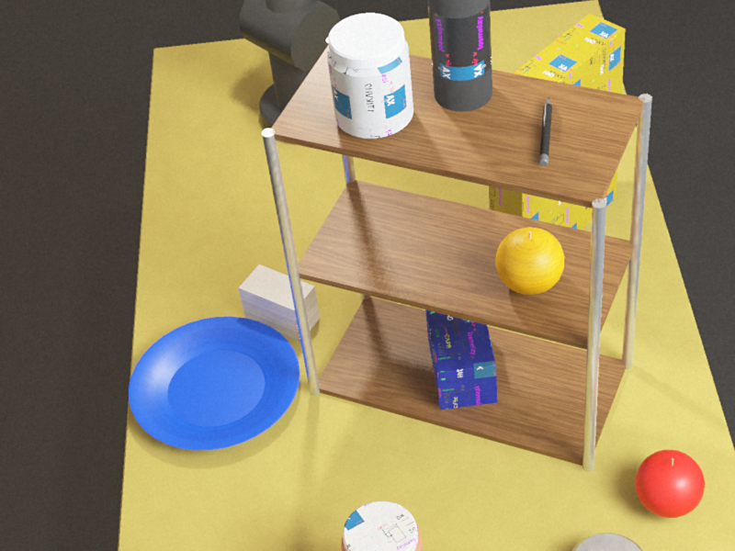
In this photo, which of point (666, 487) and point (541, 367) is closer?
point (666, 487)

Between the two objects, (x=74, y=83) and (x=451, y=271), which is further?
(x=74, y=83)

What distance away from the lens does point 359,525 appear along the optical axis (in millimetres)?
1438

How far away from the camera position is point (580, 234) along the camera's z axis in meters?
1.577

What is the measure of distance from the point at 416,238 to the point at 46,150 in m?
1.787

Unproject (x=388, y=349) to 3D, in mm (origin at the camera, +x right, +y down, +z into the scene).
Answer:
(26, 92, 1755)

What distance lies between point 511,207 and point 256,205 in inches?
15.81

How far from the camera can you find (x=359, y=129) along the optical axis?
139.6 centimetres

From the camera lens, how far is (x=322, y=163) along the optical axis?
6.631 feet

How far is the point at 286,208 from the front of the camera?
4.925ft

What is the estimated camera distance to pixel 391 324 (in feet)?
5.849

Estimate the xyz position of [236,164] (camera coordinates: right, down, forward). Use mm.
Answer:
(-189, -160, 2035)

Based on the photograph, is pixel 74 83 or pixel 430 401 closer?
pixel 430 401

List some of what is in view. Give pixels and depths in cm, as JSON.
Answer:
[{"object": "pen", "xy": [546, 133], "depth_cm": 137.8}, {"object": "block", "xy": [276, 301], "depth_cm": 175.7}]

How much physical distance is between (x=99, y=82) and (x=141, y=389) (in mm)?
1750

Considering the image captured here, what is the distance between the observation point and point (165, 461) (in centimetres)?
167.5

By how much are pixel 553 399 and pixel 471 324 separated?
0.132 m

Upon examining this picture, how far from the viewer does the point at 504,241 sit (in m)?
1.498
